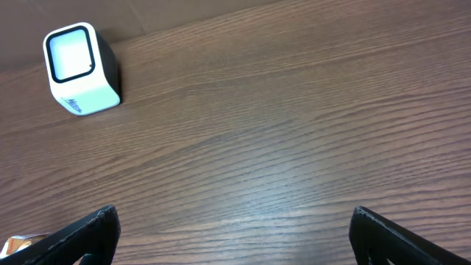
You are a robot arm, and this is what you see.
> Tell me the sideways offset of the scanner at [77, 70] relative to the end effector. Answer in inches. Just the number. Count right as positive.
-9.6
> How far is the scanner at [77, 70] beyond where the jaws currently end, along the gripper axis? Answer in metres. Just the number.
0.302
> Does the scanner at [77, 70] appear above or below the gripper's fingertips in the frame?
above
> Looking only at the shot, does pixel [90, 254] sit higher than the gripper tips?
no
